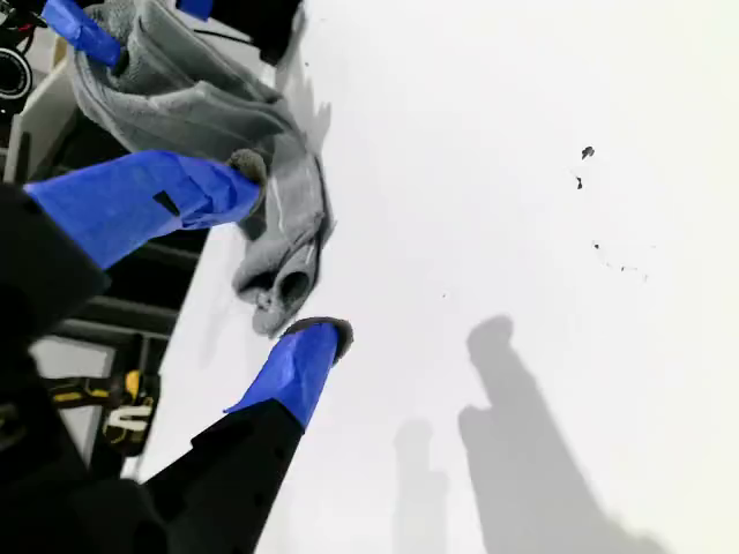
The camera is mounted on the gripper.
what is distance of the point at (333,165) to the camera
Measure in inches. 12.6 in
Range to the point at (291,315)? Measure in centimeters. 31.8 cm
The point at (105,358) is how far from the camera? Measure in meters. 1.803 m
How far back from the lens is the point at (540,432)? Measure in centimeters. 13.3 cm
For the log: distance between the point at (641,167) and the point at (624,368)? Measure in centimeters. 4.8 cm
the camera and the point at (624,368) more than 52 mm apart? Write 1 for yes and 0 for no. 1
